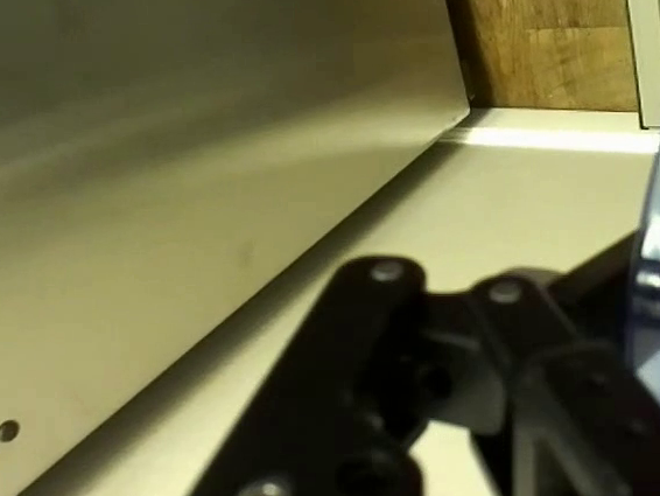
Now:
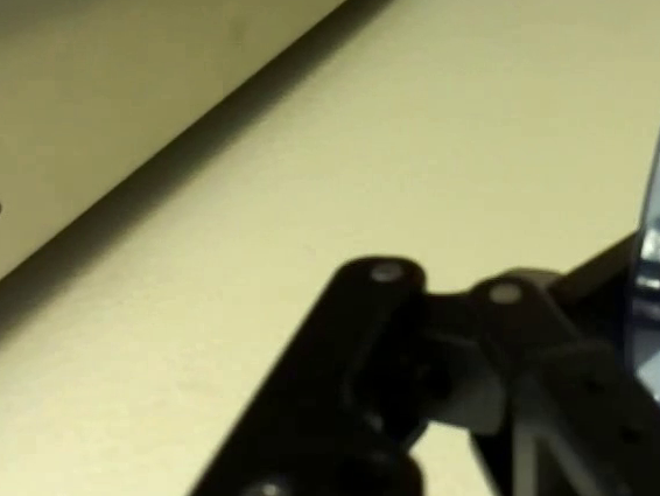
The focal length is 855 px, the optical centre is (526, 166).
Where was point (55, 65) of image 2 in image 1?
[83, 290]
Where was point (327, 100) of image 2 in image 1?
hidden
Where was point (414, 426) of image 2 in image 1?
on the gripper
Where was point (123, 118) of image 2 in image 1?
[138, 337]
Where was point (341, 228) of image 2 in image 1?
hidden
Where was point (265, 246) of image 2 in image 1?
hidden
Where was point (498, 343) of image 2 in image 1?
on the gripper
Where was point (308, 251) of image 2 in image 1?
hidden
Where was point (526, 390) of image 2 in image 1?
on the gripper
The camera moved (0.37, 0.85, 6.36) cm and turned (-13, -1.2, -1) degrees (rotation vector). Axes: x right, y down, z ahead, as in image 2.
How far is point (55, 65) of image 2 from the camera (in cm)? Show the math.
Same point in image 1: (83, 290)
Lens distortion: small
Without the rotation = (83, 290) rotated by (13, 1.2, 1) degrees = (108, 87)
Shift in x = 108 - 55 = 53 px
Pixels from centre = 108 - 526 = -418 px
Depth = (focal length * move right - pixels from centre * move ahead) / shift = (855 * 0.37 - (-418) * 6.36) / 53 = (316.35 - (-2658.48)) / 53 = 2974.83 / 53 = 56.1 cm
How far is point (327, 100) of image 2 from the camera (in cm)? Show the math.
Same point in image 1: hidden, so can't triangulate
Depth by eye: about 76.4 cm
